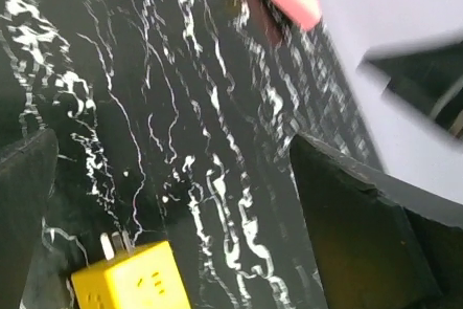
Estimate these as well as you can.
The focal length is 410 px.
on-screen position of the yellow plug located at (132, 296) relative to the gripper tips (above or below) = Below.
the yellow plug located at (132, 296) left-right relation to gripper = Left.
